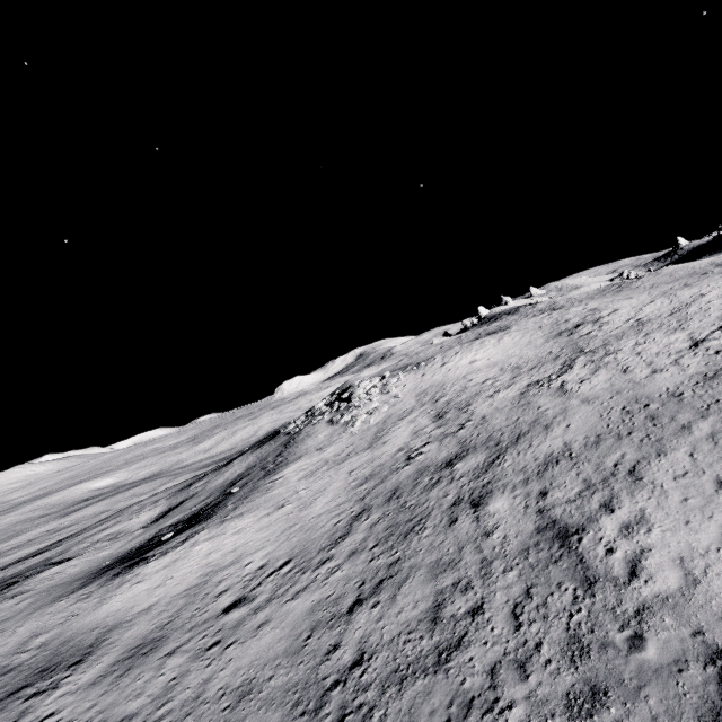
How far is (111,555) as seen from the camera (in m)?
25.8

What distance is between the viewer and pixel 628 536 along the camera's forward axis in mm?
9977

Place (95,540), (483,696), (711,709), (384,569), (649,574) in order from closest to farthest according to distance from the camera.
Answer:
(711,709) → (483,696) → (649,574) → (384,569) → (95,540)

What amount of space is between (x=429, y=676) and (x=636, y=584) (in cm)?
538

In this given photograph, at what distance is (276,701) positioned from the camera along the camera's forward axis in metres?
9.17

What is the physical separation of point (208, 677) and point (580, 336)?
100 ft

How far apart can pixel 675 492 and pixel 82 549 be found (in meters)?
42.7

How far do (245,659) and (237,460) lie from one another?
31473 millimetres

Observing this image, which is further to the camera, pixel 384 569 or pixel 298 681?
pixel 384 569

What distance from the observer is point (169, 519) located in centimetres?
2931

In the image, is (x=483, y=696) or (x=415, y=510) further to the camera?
(x=415, y=510)

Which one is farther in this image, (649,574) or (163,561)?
(163,561)

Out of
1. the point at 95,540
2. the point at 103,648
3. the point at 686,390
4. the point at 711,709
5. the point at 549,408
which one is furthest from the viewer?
the point at 95,540

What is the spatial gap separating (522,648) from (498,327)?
45406mm

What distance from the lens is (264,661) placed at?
10.6m

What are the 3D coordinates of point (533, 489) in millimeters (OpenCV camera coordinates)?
(6482, 4824, 13602)

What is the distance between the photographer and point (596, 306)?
3950cm

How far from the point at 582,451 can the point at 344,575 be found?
34.4ft

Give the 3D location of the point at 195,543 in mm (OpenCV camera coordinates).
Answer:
(-9385, 10346, 20500)

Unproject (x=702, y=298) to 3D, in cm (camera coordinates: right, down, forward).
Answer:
(2449, -449, 2591)

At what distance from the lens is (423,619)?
9938mm

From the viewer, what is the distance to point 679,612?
7668 millimetres

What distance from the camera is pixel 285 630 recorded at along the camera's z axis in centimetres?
1155
